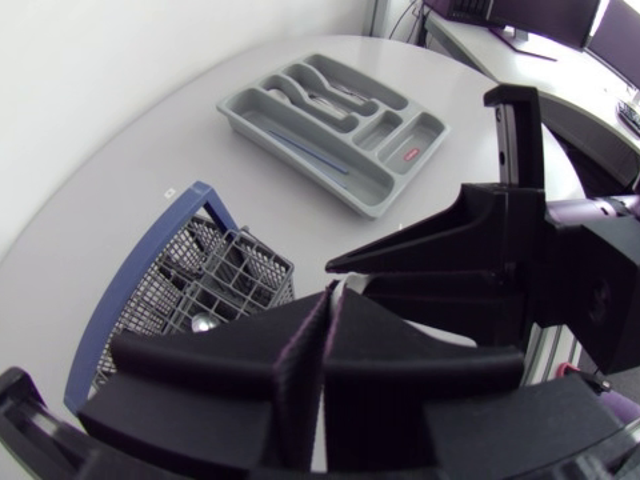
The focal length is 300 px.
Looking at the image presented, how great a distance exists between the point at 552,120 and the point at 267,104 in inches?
83.71

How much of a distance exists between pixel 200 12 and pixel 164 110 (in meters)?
0.254

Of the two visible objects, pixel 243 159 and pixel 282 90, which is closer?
pixel 243 159

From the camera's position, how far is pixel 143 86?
541 millimetres

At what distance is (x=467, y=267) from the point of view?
108 millimetres

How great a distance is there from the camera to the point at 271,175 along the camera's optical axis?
487mm

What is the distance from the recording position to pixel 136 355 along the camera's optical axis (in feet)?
0.133

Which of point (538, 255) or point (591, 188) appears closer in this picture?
point (538, 255)

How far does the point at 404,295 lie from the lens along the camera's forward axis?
125 mm

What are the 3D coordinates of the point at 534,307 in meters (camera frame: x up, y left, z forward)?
(-0.032, -0.093, 0.107)

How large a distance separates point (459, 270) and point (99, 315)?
20.8cm

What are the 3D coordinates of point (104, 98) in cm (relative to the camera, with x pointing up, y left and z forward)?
(28.7, 47.0, 47.2)

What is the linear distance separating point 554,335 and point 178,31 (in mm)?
926

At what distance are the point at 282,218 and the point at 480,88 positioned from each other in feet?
2.156

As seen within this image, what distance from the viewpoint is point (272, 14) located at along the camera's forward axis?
2.302 feet

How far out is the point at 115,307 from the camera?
161 millimetres

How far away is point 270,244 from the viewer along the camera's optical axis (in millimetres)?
427

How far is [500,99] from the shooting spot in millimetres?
101

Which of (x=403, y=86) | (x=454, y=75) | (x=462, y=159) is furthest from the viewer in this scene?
(x=454, y=75)

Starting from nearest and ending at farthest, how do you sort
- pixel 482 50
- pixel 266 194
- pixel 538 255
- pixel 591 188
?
pixel 538 255, pixel 266 194, pixel 482 50, pixel 591 188

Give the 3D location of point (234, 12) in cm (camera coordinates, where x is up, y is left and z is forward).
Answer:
(58.1, 24.1, 60.0)

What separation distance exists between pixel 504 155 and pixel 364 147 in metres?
0.410

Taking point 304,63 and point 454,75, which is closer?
point 304,63
